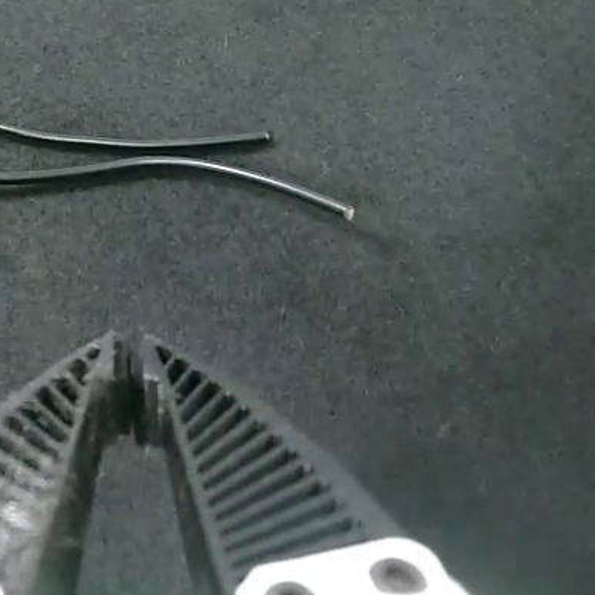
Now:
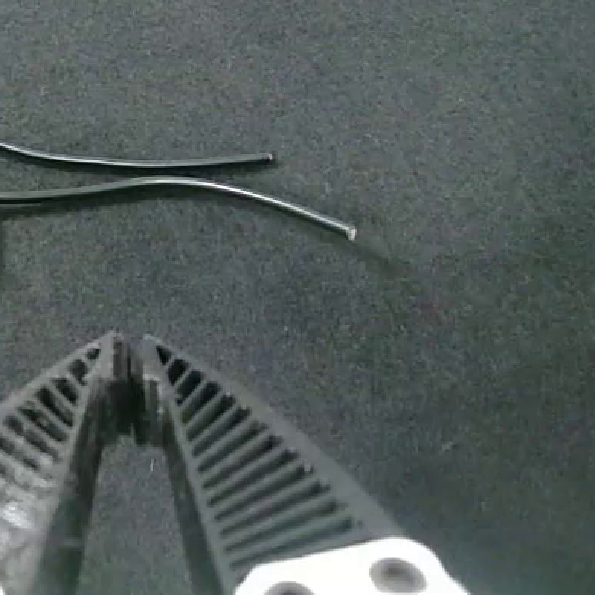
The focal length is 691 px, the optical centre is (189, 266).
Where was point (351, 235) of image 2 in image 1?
[349, 215]
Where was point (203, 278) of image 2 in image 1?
[199, 259]
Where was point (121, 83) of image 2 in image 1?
[115, 61]
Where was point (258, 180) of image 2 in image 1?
[255, 160]
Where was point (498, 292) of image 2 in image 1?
[497, 272]
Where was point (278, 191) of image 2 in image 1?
[275, 171]
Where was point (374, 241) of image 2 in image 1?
[372, 222]
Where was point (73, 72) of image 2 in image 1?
[67, 50]
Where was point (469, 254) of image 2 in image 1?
[468, 234]
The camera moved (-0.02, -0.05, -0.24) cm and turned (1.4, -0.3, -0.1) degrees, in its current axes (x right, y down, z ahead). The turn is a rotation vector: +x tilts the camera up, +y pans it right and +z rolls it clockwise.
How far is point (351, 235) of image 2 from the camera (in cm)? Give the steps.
Match in image 1: (349, 215)
Lens distortion: small
Corrected for the turn = (349, 215) rotated by (-1.4, 0.3, 0.1) degrees = (353, 232)
Disparity in y = 232 - 235 = -3 px, too small to triangulate
Estimated depth ~ 19.1 cm
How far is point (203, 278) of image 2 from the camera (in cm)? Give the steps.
Match in image 1: (199, 259)
Lens distortion: small
Corrected for the turn = (199, 259) rotated by (-1.4, 0.3, 0.1) degrees = (203, 276)
Disparity in y = 276 - 278 = -2 px, too small to triangulate
Estimated depth ~ 19.5 cm
